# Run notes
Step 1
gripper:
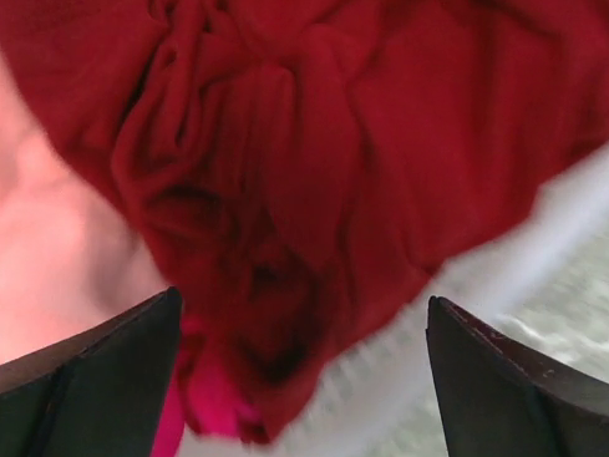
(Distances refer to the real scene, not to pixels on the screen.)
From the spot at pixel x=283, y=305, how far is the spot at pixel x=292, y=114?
64 mm
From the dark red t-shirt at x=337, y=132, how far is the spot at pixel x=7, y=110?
96 mm
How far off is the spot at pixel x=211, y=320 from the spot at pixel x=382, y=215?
67 mm
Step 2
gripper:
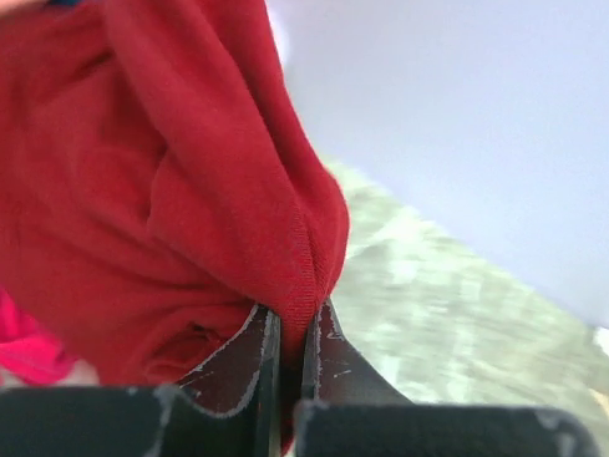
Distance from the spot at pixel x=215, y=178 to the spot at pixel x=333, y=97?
348 mm
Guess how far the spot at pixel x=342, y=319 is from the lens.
504 mm
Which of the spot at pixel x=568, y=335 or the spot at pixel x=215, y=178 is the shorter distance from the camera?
the spot at pixel x=215, y=178
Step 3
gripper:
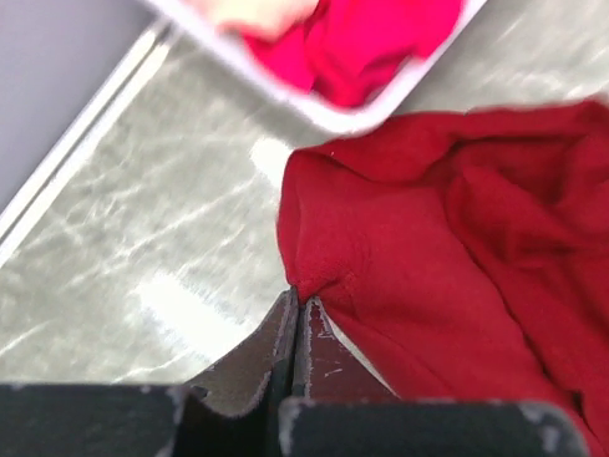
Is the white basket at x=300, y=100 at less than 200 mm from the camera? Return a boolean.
false
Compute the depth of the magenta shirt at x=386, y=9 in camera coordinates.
319 mm
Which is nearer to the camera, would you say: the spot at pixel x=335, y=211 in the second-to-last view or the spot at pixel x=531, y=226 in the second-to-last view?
the spot at pixel x=335, y=211 in the second-to-last view
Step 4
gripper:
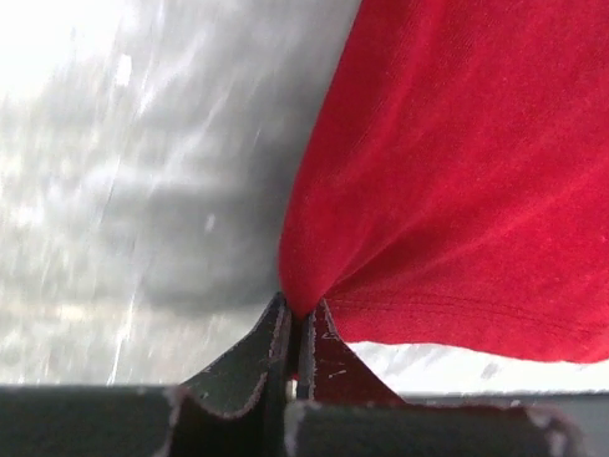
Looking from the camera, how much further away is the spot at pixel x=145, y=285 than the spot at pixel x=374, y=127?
24 mm
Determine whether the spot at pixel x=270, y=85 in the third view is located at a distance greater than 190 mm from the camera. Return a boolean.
true
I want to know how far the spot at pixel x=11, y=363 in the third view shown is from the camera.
439 mm
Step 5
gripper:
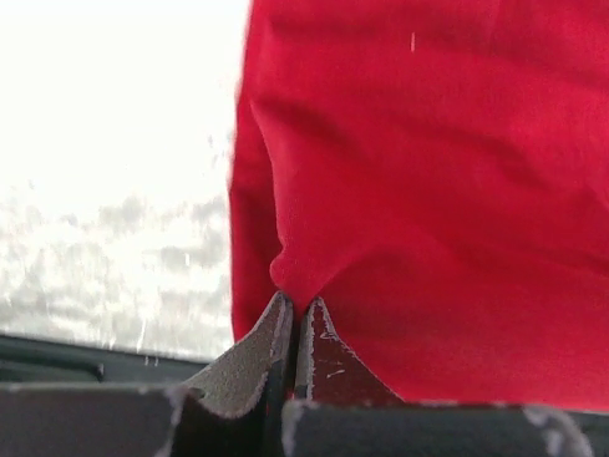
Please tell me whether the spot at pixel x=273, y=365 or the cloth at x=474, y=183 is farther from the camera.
the cloth at x=474, y=183
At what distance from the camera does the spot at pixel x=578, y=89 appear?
250 mm
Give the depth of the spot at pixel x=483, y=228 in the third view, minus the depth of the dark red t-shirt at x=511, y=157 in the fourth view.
236 mm
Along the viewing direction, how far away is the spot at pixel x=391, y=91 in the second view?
430 mm
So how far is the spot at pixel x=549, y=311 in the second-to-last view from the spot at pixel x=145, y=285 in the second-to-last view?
147 mm
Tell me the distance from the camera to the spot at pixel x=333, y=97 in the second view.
469 mm
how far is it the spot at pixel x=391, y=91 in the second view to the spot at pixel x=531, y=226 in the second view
223 mm
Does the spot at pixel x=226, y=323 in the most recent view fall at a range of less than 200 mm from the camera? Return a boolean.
false
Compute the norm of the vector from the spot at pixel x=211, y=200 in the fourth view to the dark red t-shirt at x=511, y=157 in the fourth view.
83 mm
